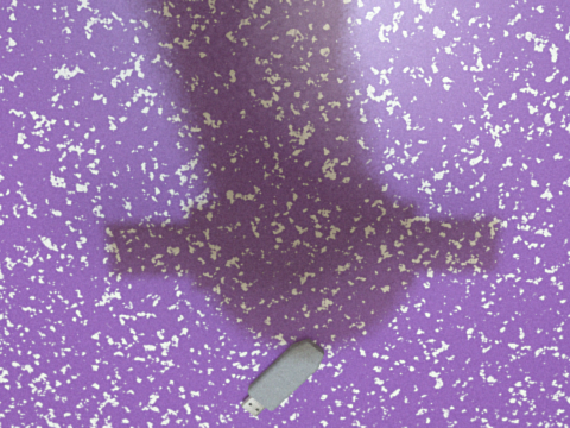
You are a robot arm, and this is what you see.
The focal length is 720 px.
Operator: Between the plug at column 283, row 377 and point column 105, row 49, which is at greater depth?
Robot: the plug at column 283, row 377
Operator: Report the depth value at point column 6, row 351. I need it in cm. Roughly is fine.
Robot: That's 28 centimetres.
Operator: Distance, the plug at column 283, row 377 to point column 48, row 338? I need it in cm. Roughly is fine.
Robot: 9 centimetres or so.
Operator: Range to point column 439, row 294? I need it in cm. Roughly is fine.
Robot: 27 centimetres, roughly.
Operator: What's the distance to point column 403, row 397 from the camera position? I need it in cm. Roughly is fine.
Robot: It's 28 centimetres away.
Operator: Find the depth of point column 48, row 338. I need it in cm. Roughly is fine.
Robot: It's about 28 centimetres away.
